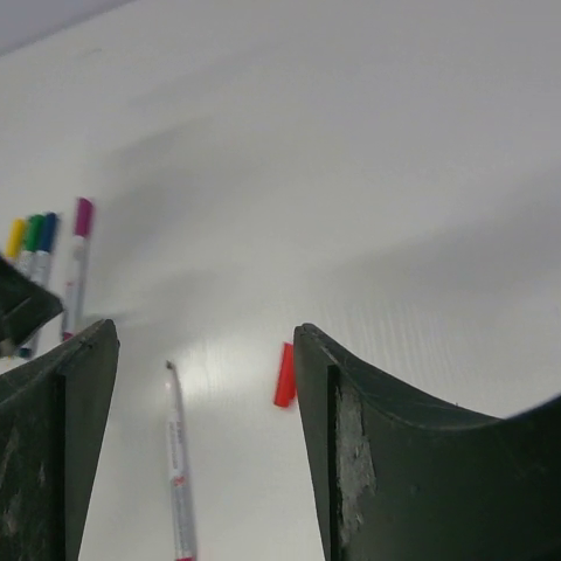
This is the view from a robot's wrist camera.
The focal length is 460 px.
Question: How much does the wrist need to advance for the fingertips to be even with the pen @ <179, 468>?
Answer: The pen @ <179, 468> is 1.5 cm ahead.

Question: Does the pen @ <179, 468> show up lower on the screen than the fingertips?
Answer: Yes.

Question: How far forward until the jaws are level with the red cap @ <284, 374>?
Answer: Estimated 6.1 cm.

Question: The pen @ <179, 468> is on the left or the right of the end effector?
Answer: I'd say left.

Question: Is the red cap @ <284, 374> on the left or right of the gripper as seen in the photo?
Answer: Going by the photo, right.

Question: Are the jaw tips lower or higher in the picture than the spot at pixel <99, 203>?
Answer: In the picture, the jaw tips appear lower than the spot at pixel <99, 203>.

